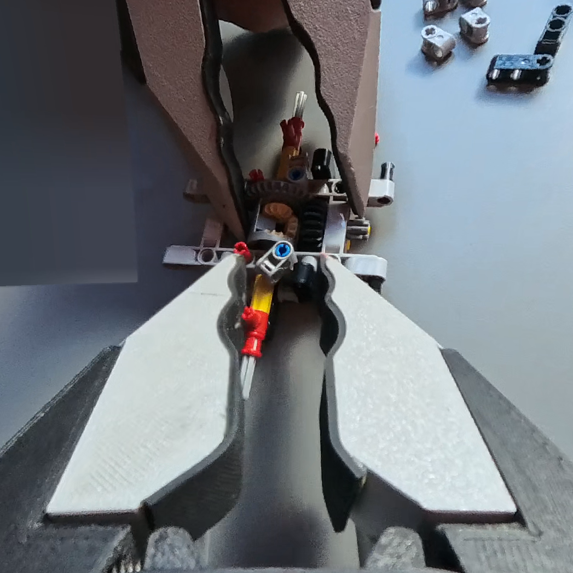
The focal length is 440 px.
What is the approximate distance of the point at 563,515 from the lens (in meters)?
0.062

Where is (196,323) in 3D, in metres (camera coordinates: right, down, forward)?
(-0.021, 0.009, 0.101)

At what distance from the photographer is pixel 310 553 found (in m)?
0.136

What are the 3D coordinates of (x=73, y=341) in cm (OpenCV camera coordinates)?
(-9.7, 2.5, 20.0)

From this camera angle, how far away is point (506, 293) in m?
0.152

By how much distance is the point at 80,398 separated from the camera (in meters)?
0.080

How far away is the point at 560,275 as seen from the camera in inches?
5.87

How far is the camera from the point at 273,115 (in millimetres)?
220

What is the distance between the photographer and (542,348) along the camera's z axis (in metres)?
0.141

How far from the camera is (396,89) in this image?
0.204 metres

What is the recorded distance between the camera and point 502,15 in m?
0.203

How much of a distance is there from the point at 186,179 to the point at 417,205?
0.112m

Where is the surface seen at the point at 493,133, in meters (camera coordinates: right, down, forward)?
(0.083, -0.061, 0.179)
